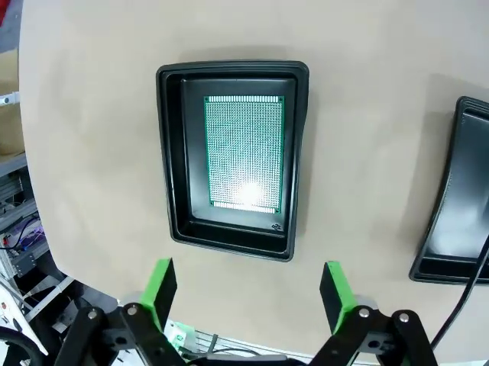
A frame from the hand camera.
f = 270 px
The true width of the BCB at pixel (244,152) is eight centimetres.
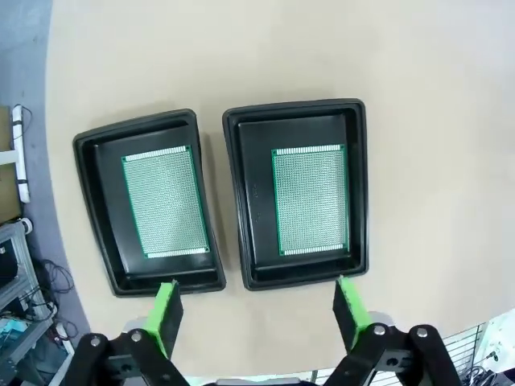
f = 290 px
The true width of the speckled green circuit board at pixel (310,201) is eight centimetres.
